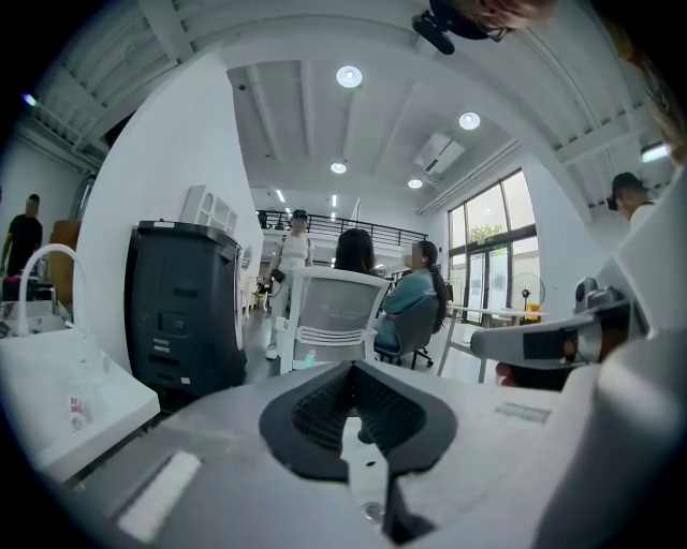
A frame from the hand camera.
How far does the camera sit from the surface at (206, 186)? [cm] 150.3 cm.
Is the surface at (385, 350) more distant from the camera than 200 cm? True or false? False.
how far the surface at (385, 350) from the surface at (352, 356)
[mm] 298 mm.
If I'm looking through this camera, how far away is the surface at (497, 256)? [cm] 329.2 cm.
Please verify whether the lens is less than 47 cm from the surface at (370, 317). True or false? False.
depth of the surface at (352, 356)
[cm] 75.9 cm.
